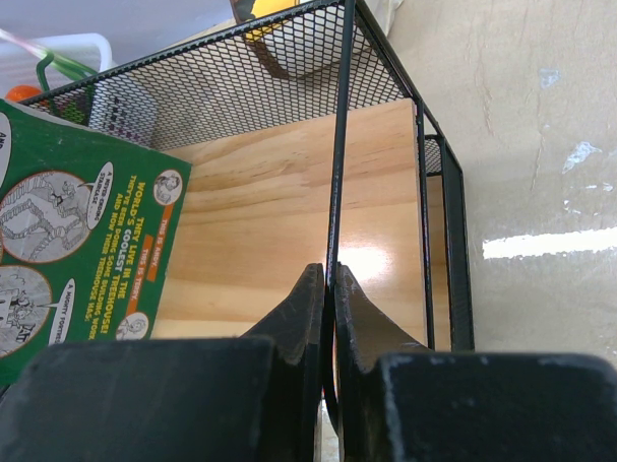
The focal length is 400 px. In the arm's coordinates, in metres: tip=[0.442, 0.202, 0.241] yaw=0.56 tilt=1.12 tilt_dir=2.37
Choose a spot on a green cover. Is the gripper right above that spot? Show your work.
Green cover: at (91, 203)
Going straight down, the gripper lands at: (381, 279)
Gap right in the picture: about -0.127 m
Gap up in the picture: about 0.037 m
Picture right, in the arm's axes = (cos(yaw), sin(yaw)) = (cos(0.56), sin(0.56)) = (0.847, 0.531)
Picture up, in the arm's axes = (-sin(yaw), cos(yaw)) = (-0.531, 0.847)
Move = gap right * picture right + gap up * picture up = -0.127 * (0.847, 0.531) + 0.037 * (-0.531, 0.847) = (-0.127, -0.036) m
Goal = tip + move = (0.442, 0.202) + (-0.127, -0.036) = (0.315, 0.166) m
Length of the move = sqrt((-0.127)^2 + (-0.036)^2) = 0.132 m
Lined up (within 0.02 m)? 0.132 >= 0.02, so no
